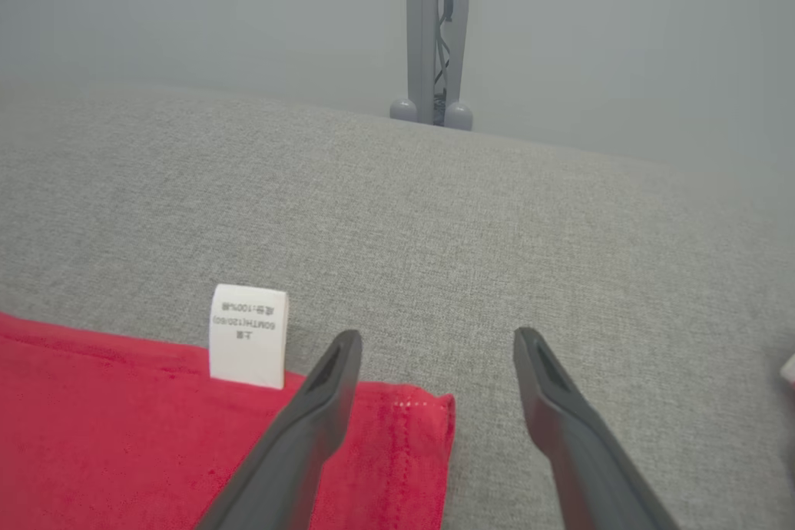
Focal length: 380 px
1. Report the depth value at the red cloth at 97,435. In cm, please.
The red cloth at 97,435 sits about 11.5 cm away.
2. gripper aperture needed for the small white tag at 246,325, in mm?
roughly 25 mm
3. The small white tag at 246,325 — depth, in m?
I'd say 0.118 m.
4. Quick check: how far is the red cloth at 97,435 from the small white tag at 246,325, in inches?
Just about 2.3 in.
